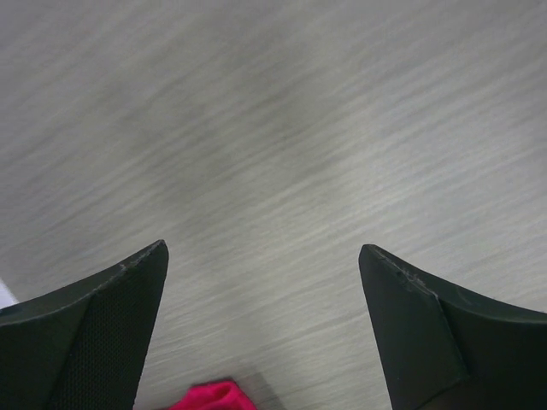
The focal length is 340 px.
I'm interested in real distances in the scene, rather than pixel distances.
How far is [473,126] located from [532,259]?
0.140 meters

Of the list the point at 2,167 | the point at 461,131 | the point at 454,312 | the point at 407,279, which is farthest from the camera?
the point at 2,167

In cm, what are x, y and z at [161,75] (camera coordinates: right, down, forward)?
(-10.4, -12.1, 30.7)

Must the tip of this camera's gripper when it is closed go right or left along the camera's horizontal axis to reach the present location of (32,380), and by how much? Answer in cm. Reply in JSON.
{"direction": "left", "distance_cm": 4.3}

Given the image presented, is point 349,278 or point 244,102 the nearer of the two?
point 244,102

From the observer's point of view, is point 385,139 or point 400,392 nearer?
point 400,392

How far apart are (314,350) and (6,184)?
382 millimetres

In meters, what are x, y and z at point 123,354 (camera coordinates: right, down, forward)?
(-0.046, 0.045, 0.102)

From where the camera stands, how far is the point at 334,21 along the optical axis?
27.7 centimetres

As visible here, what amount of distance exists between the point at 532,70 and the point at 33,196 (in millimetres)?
488

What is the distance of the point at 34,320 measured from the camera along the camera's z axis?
64 millimetres

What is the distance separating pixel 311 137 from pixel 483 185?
160mm

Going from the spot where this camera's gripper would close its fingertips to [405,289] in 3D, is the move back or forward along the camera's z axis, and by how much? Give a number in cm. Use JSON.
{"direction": "back", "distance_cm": 4.9}

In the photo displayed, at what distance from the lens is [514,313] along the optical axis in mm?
69

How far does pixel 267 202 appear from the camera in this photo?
0.329 metres

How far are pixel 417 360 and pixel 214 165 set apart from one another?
26.5cm

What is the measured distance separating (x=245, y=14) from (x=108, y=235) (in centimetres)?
26.1

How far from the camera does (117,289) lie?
0.321 ft

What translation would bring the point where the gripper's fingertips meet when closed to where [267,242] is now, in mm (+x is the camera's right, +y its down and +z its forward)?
(-4, 17, 191)

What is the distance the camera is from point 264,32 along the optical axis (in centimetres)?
28.6

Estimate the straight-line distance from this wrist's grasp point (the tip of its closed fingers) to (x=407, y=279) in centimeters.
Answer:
6.6

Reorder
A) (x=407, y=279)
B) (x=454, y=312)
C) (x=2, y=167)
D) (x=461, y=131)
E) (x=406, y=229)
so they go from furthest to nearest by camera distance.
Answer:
(x=2, y=167) > (x=406, y=229) > (x=461, y=131) > (x=407, y=279) > (x=454, y=312)

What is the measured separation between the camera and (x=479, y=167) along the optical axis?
0.967 ft

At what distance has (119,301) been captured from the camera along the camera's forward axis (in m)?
0.099

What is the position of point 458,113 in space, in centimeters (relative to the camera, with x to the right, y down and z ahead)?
(15.7, -8.0, 28.4)

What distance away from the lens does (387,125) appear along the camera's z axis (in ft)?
0.967
